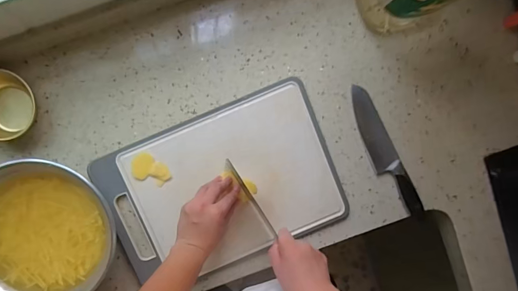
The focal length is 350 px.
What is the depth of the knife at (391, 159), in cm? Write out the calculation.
Edges: (351, 85), (415, 216)
Physical span across the line of sight ≈ 28.0 cm
Span in pixels = √((415 − 351)² + (216 − 85)²) = 146 px
Depth = focal length × physical span / span in pixels = 350 × 28.0 / 146 = 67.1 cm
